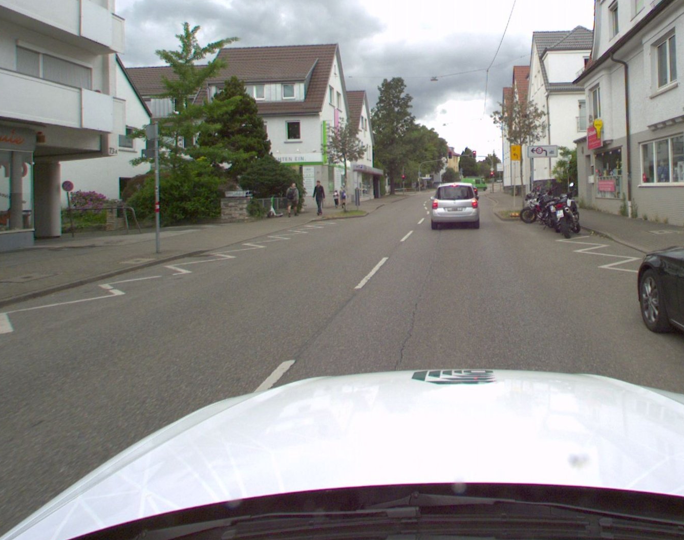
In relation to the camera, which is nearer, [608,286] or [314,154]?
[608,286]

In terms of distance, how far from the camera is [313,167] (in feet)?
116

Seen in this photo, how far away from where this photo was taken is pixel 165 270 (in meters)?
11.2

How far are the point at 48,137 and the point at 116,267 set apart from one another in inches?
300

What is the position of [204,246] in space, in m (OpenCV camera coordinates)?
(-3.73, -0.74, 15.32)

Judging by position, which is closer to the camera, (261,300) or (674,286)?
(674,286)

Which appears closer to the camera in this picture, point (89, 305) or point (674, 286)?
point (674, 286)

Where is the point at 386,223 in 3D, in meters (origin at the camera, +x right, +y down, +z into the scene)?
(1.90, -1.86, 20.56)

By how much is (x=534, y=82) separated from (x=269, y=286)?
33849 millimetres

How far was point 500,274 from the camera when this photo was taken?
26.6 feet

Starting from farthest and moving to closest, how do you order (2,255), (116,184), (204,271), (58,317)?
(116,184)
(2,255)
(204,271)
(58,317)

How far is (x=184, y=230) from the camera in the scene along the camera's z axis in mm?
19729

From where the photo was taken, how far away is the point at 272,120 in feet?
116

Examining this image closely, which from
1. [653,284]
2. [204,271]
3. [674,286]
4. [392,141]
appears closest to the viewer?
[674,286]

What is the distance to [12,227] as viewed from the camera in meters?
16.0

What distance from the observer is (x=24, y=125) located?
15.8m

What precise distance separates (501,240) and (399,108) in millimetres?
67255

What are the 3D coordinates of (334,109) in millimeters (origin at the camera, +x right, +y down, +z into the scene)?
(-556, -12347, 38435)

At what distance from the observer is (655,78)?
13073 mm

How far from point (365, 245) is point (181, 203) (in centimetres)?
1283

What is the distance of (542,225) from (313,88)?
24.0 m

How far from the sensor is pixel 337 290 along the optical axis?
24.6 ft

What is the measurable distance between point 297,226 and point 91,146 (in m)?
7.58
